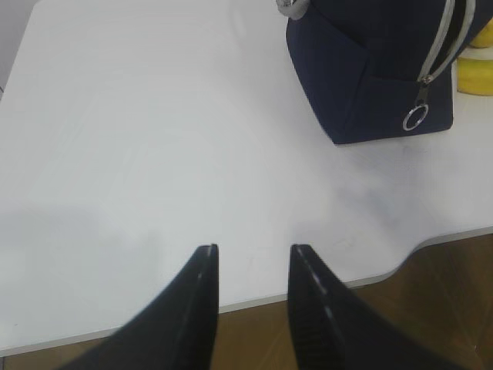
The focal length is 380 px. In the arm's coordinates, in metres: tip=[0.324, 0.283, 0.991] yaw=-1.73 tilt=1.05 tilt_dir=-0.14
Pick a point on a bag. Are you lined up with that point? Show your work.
Bag: at (373, 59)
Spot straight below the gripper: below the picture
Gap right in the picture ~ 0.102 m
Gap up in the picture ~ 0.236 m
Picture right, in the arm's axes = (cos(yaw), sin(yaw)) = (cos(-1.73), sin(-1.73)) = (-0.159, -0.987)
Picture up, in the arm's axes = (-sin(yaw), cos(yaw)) = (0.987, -0.159)
Move = gap right * picture right + gap up * picture up = 0.102 * (-0.159, -0.987) + 0.236 * (0.987, -0.159) = (0.217, -0.138) m
Goal = tip + move = (0.324, 0.283) + (0.217, -0.138) = (0.541, 0.145) m
Distance to move = sqrt(0.217**2 + (-0.138)**2) = 0.257 m
Lined up (within 0.02 m)? 0.257 >= 0.02, so no
